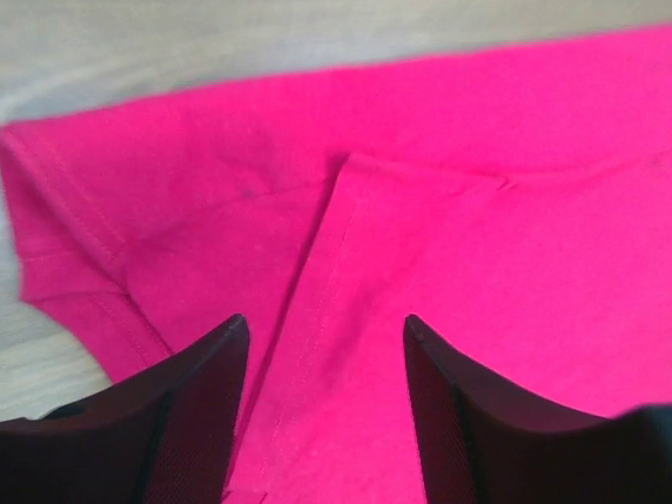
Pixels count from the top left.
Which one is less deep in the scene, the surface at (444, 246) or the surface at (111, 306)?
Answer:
the surface at (111, 306)
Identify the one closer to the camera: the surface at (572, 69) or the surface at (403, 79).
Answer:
the surface at (403, 79)
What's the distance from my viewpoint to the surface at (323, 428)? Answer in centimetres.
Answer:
25.6cm
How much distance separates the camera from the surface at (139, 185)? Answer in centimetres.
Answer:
19.9cm
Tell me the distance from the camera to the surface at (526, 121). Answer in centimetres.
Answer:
28.7cm
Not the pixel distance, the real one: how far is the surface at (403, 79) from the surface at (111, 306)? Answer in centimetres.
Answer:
18.4cm
